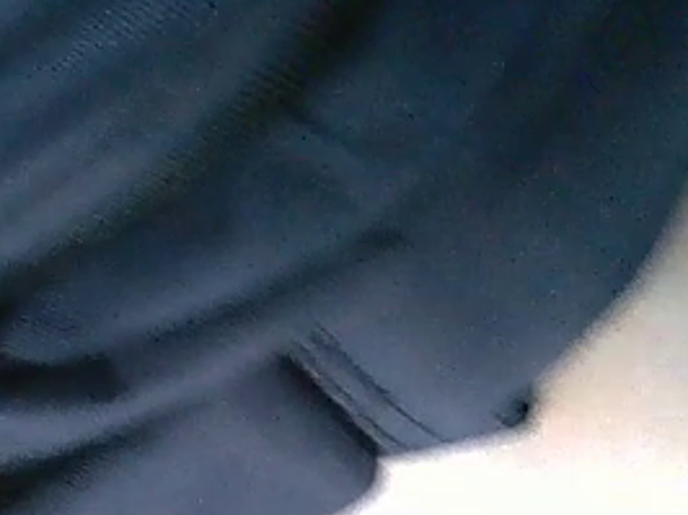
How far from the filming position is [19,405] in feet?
0.561

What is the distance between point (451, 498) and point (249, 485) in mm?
55

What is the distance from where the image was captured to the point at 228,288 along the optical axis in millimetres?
162

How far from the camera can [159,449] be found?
17.2cm

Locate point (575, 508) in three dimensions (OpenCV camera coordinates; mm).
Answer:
(44, 48, 200)

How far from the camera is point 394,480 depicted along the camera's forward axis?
8.57 inches

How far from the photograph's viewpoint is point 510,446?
0.205 metres

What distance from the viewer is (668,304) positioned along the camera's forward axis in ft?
0.627

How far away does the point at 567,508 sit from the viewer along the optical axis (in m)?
0.200

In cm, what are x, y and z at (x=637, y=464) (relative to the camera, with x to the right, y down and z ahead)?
(5.3, 3.8, 19.4)

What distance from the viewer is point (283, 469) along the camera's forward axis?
0.171 metres

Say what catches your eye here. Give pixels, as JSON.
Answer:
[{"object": "blurred bag", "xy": [182, 125]}]
